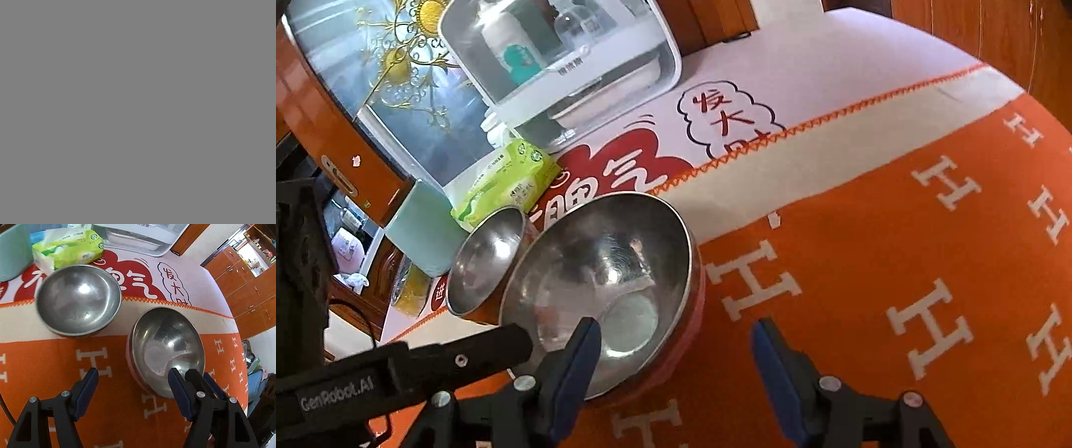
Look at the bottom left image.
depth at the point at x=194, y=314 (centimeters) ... 30.0
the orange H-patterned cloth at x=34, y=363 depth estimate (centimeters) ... 12.0
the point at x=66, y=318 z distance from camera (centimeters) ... 13.4
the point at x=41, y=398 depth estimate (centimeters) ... 10.8
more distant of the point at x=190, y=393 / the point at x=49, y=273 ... point at x=49, y=273
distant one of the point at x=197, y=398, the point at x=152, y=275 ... point at x=152, y=275
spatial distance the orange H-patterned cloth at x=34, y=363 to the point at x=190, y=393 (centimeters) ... 18.9
